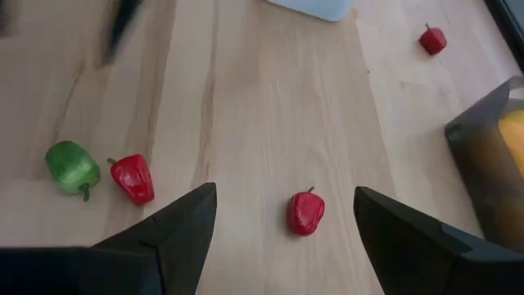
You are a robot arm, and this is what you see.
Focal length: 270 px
Prompt: OK, so which way does the red pepper at (129,170) need to be slid to line up with the gripper, left or right in this view?
A) left
B) right
Response: B)

Prompt: the spot where the green pepper at (74,168) is: what camera-relative move (left/right, up/down, forward/back) gets the red pepper at (129,170) there?
A) left 3.5 centimetres, then up 0.2 centimetres, then back 0.8 centimetres
B) right 3.5 centimetres, then up 0.2 centimetres, then back 0.8 centimetres
Response: A)

